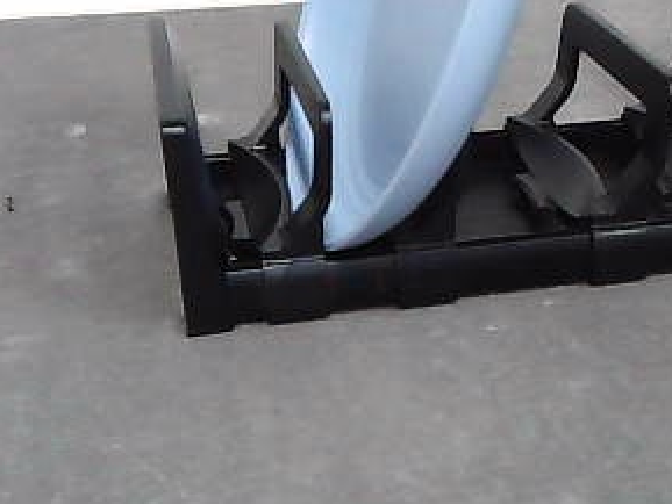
Seen from the camera, the rack at (573,203) lies at a depth of 41.7 cm.
From where the picture was taken, the point at (315,435) is about 32.3 cm away.
Between the point at (63,344) and the point at (575,66), the more distant from the lens is the point at (575,66).
Along the camera's viewing axis, the point at (101,465) is 31.2 cm out.
